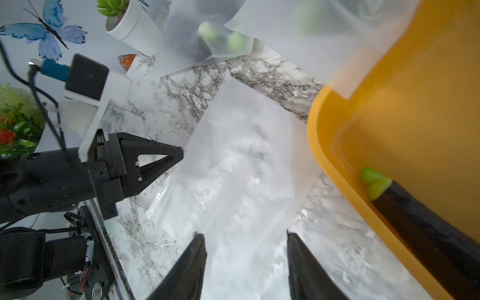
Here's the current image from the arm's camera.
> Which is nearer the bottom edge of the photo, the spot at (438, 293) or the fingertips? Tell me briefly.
The spot at (438, 293) is nearer the bottom of the photo than the fingertips.
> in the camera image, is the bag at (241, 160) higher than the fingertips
Yes.
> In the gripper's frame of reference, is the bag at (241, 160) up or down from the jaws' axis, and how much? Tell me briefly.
It's 3.6 centimetres down in the gripper's frame.
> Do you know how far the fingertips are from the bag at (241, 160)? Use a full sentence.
The distance from the fingertips to the bag at (241, 160) is 15.3 centimetres.
